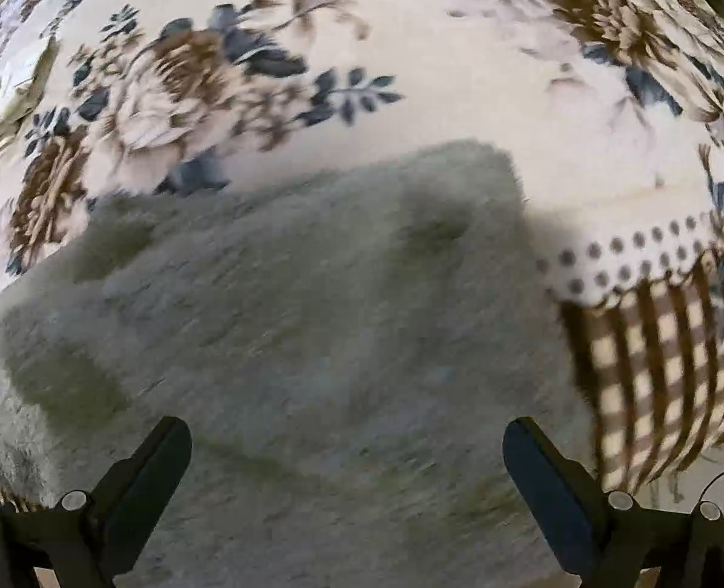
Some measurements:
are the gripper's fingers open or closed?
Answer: the gripper's fingers are wide open.
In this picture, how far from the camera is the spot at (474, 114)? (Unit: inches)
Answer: 9 inches
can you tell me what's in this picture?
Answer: a fuzzy grey cloth lies on a cream floral cover with polka dot and brown checked trim, with two dark gripper fingers at the bottom of the view.
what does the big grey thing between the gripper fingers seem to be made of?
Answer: soft, fuzzy fabric
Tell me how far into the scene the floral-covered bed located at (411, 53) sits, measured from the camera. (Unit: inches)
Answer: 9 inches
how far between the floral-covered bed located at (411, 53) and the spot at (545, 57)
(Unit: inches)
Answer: 4 inches
